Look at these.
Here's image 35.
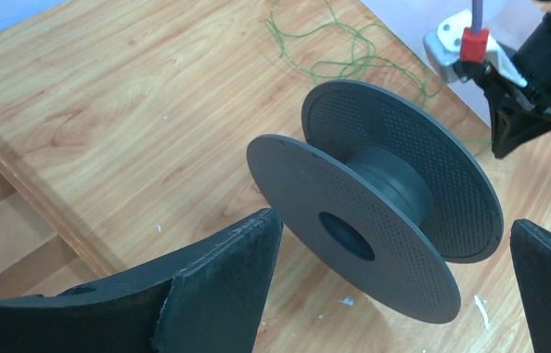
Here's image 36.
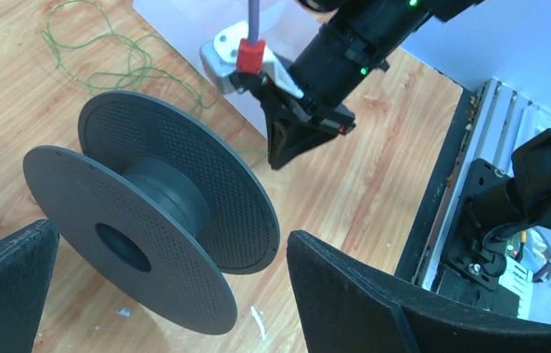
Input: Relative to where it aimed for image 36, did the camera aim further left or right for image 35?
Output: left
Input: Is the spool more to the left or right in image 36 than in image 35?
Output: left
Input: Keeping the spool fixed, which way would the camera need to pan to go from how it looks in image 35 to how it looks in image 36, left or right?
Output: right
